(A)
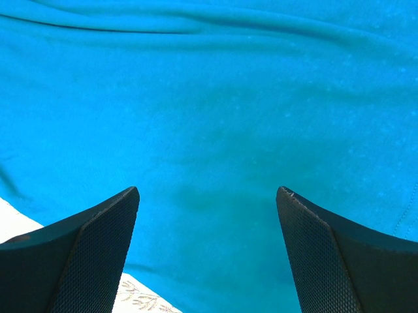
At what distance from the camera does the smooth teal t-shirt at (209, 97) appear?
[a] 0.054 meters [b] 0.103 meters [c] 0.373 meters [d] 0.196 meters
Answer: [d]
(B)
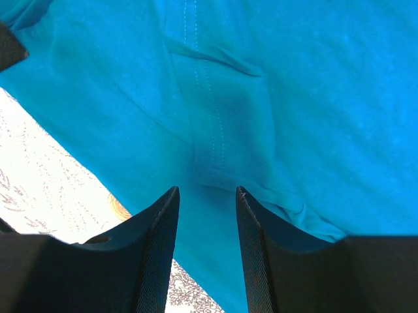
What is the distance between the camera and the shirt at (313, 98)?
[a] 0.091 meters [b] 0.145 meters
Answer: [b]
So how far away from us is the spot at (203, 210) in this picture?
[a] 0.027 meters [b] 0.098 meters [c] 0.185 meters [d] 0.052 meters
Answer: [c]
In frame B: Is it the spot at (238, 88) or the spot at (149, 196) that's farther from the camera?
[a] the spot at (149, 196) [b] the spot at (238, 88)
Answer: [a]
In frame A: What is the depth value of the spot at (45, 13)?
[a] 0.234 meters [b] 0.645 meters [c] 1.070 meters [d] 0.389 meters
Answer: [a]
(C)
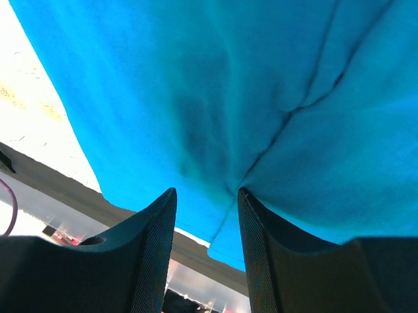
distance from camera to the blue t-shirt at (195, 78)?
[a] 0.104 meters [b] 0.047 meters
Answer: [a]
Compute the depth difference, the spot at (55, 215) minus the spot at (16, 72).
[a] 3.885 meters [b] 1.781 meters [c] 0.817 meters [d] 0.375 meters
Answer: [d]
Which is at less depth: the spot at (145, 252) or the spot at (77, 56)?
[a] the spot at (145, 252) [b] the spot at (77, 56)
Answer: [a]
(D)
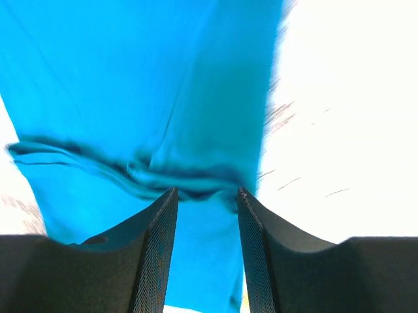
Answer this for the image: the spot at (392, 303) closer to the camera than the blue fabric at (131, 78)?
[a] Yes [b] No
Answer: [a]
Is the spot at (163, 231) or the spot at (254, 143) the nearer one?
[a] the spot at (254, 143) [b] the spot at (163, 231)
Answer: [b]
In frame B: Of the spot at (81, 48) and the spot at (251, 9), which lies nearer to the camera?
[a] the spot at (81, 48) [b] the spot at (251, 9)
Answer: [b]
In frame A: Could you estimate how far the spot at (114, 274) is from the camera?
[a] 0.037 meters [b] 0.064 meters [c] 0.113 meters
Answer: [c]
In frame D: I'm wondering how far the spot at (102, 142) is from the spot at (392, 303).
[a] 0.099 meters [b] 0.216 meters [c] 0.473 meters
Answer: [b]
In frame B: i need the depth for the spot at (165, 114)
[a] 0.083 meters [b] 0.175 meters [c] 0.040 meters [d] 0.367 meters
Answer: [b]
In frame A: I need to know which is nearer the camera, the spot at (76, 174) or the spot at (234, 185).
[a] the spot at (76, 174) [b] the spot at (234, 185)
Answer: [b]
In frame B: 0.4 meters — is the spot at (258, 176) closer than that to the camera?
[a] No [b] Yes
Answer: [b]
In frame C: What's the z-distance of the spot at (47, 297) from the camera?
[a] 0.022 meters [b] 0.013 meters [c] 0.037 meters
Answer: [c]
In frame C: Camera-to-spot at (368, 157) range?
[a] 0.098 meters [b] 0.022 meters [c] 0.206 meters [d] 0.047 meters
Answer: [a]
